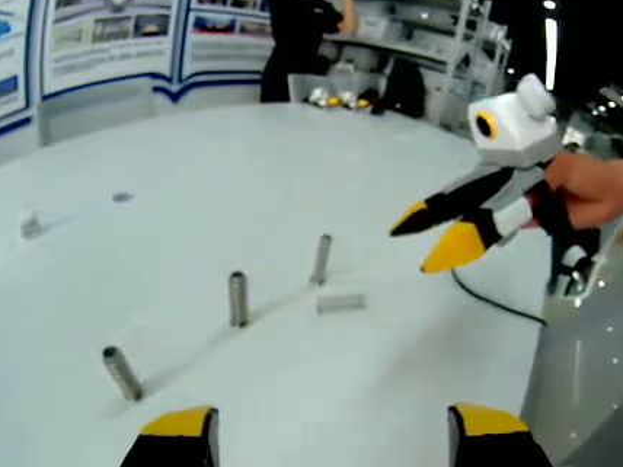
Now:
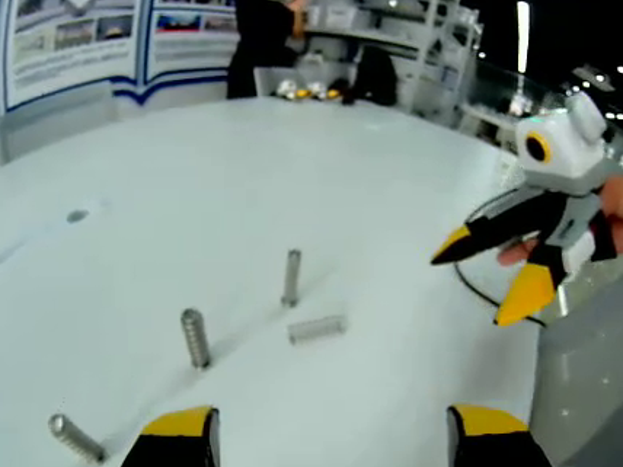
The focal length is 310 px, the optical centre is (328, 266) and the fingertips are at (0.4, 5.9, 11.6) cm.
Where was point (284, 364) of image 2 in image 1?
[310, 333]
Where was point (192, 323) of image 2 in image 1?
[238, 283]
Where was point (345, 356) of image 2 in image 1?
[364, 331]
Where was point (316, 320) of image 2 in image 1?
[341, 296]
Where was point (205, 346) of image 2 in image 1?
[246, 307]
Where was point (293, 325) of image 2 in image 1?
[321, 297]
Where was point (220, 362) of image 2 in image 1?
[256, 323]
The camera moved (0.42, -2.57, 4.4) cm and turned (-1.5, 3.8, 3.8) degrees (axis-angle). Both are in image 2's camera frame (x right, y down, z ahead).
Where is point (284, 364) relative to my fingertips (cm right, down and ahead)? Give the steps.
Match in image 1: (310, 333)
Lens distortion: too large to triangulate
Estimated depth ≈ 23.9 cm
Right of the camera ≈ -3.6 cm
Down from the camera ≈ 7.9 cm
Offset = (right, down, depth) − fingertips = (-3.6, 7.9, 23.9) − (0.4, 5.9, 11.6) = (-4.0, 2.0, 12.3) cm
Between the fingers? no
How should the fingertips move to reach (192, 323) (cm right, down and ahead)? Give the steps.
Match in image 1: (238, 283)
Lens distortion: too large to triangulate
Estimated depth ≈ 19.0 cm
Right of the camera ≈ -9.1 cm
Down from the camera ≈ 3.9 cm
Offset = (right, down, depth) − fingertips = (-9.1, 3.9, 19.0) − (0.4, 5.9, 11.6) = (-9.5, -2.0, 7.4) cm
Between the fingers? no
